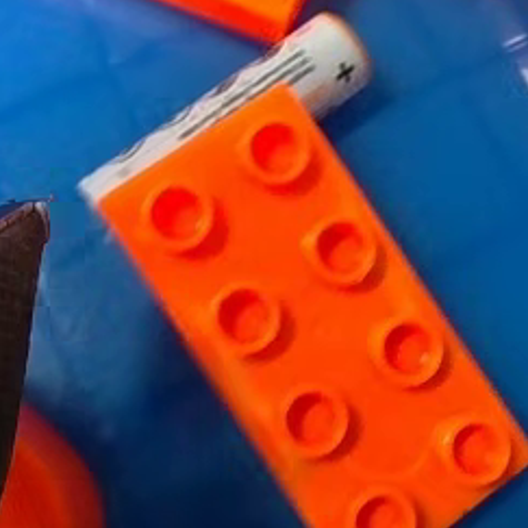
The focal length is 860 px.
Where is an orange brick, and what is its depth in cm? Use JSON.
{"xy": [313, 329], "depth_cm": 11.5}
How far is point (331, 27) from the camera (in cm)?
13.3
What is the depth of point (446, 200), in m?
0.14
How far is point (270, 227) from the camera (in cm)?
11.8
